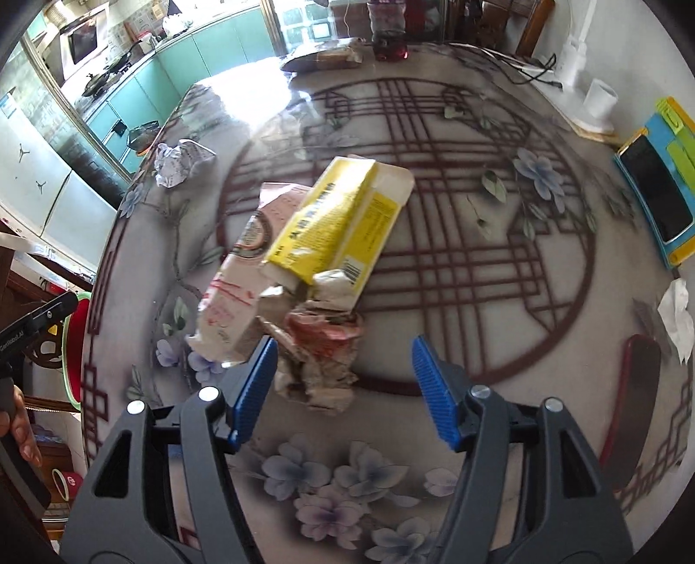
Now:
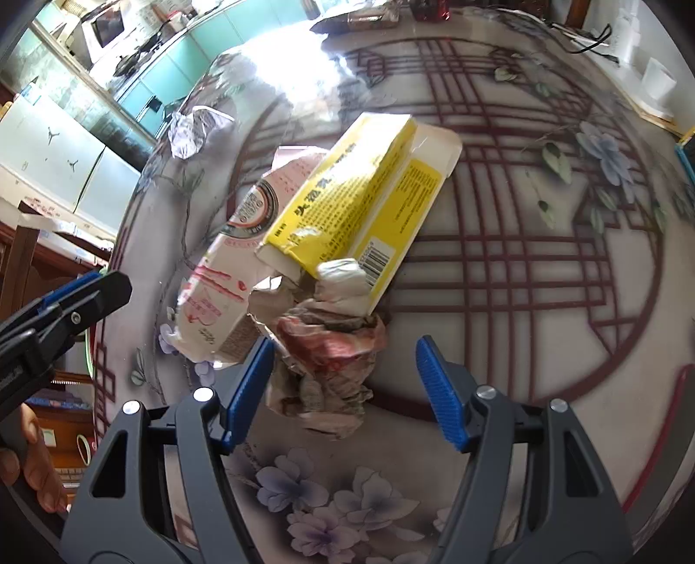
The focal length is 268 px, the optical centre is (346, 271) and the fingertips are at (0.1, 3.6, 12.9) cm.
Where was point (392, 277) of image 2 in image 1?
[364, 285]
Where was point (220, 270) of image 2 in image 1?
[233, 282]
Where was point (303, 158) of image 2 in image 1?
[289, 193]
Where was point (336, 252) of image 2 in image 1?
[325, 266]
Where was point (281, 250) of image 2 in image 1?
[281, 266]
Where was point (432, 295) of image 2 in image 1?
[395, 297]
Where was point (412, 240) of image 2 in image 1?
[377, 256]
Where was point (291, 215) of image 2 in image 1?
[286, 239]
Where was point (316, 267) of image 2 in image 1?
[311, 277]
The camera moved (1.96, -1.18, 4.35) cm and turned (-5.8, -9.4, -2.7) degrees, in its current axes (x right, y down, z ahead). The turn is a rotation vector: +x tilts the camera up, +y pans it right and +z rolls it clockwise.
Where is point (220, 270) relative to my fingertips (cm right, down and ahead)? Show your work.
In image 1: (233, 282)
Lens distortion: small
Corrected for the turn = (233, 282) rotated by (5.8, 9.4, 2.7) degrees = (282, 251)
Shift in x = 282 − 220 = 62 px
Pixels from centre = 282 − 346 = -64 px
Depth = (focal length × move right − pixels from centre × move ahead) / shift = (268 × 1.96 − (-64) × 4.35) / 62 = (525.28 − (-278.4)) / 62 = 803.68 / 62 = 13.0 cm
Right of the camera ≈ -6.6 cm
Down from the camera ≈ -0.1 cm
From the fingertips = (right, down, depth) − fingertips = (-6.6, -0.1, 13.0) − (0.1, 3.6, 12.9) = (-6.7, -3.7, 0.1) cm
Would the fingertips close on that exact spot? no
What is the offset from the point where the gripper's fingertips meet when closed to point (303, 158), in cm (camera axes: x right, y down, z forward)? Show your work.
In image 1: (289, 193)
Lens distortion: small
Corrected for the turn = (289, 193) rotated by (5.8, 9.4, 2.7) degrees = (337, 163)
Shift in x = 337 − 303 = 34 px
Pixels from centre = 337 − 346 = -9 px
Depth = (focal length × move right − pixels from centre × move ahead) / shift = (268 × 1.96 − (-9) × 4.35) / 34 = (525.28 − (-39.15)) / 34 = 564.43 / 34 = 16.6 cm
Right of the camera ≈ -2.8 cm
Down from the camera ≈ -7.6 cm
From the fingertips = (right, down, depth) − fingertips = (-2.8, -7.6, 16.6) − (0.1, 3.6, 12.9) = (-2.9, -11.2, 3.7) cm
Would the fingertips close on that exact spot? no
